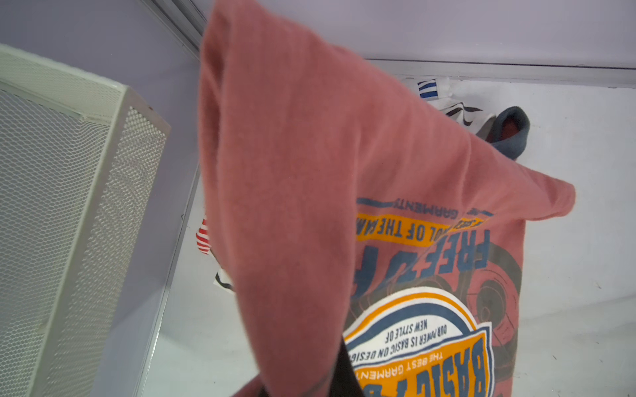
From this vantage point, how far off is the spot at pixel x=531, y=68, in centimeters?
23.4 cm
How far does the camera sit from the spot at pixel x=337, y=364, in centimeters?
6.5 cm
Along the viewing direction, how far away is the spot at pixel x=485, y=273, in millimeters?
155 mm
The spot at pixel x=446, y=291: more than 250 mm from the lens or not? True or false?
False
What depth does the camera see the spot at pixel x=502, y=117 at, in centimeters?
22.1 cm
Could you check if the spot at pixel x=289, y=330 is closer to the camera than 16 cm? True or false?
True
